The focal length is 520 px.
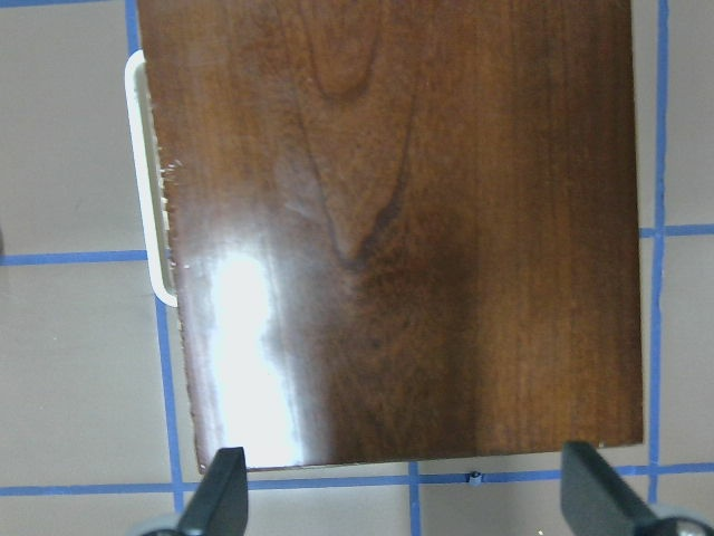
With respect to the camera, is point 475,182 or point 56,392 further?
point 56,392

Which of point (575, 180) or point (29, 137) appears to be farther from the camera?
point (29, 137)

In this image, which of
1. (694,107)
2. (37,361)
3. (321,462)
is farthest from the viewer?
(37,361)

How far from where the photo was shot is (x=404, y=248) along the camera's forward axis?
0.288 m

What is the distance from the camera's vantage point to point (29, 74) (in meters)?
0.481

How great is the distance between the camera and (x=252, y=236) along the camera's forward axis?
288 millimetres

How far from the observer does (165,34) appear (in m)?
0.277

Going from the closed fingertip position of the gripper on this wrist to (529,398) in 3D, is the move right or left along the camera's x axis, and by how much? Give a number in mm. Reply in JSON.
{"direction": "right", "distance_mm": 84}

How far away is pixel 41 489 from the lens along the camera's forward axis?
529 mm

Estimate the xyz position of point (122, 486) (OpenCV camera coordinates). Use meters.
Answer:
(-0.245, 0.224, 0.527)

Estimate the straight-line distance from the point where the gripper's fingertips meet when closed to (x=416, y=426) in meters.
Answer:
0.144

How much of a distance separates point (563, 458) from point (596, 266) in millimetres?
171

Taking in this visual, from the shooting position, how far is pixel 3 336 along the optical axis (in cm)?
51.1

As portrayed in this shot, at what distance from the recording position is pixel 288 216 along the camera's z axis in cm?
28.7

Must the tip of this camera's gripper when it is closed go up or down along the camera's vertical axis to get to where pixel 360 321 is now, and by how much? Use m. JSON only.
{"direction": "up", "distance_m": 0.028}

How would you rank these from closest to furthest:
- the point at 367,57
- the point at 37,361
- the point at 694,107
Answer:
the point at 367,57 → the point at 694,107 → the point at 37,361

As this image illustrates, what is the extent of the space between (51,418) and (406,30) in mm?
501

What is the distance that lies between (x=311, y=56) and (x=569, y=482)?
0.236m

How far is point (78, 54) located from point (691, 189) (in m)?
0.587

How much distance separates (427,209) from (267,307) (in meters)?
0.106

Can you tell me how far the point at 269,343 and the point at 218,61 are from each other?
15.7 cm

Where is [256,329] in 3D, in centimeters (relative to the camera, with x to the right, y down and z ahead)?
(-6.0, 3.6, 29.4)

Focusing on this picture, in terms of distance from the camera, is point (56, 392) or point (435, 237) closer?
point (435, 237)

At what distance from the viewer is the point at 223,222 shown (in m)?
0.287

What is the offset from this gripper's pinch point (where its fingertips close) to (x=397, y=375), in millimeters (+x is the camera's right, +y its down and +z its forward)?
(9, 4, 136)

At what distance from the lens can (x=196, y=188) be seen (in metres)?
0.285

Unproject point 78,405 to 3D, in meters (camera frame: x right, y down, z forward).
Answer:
(-0.285, 0.140, 0.518)
